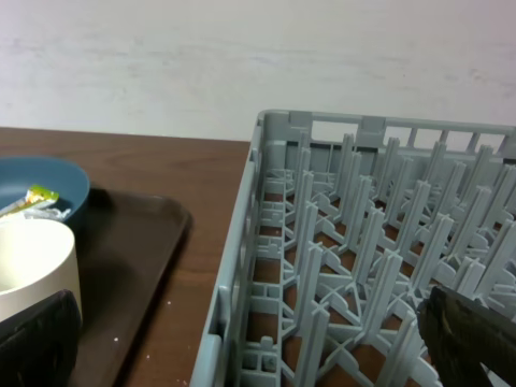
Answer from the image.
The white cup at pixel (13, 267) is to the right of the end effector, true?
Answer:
No
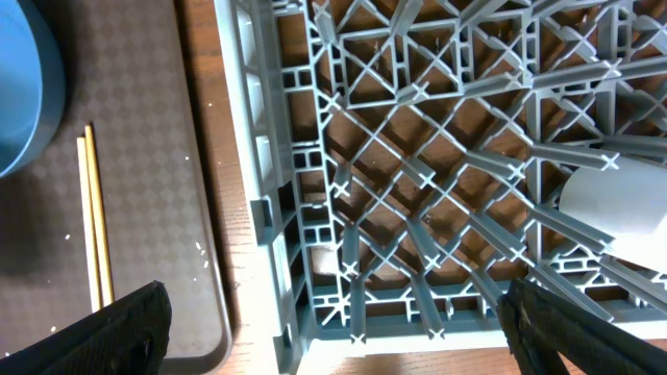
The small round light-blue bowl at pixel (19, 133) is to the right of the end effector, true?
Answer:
No
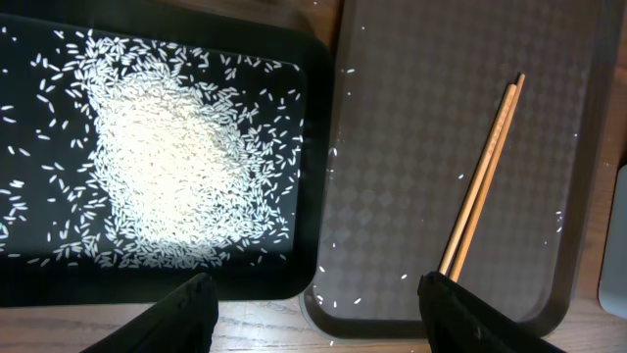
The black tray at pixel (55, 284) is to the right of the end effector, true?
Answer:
No
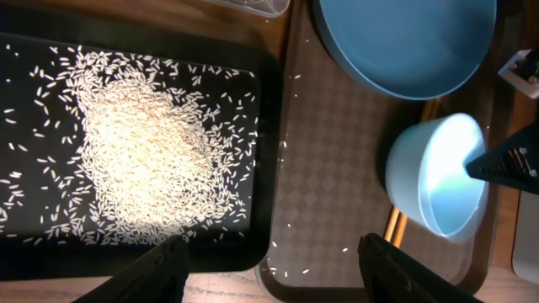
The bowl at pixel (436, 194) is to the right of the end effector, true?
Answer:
Yes
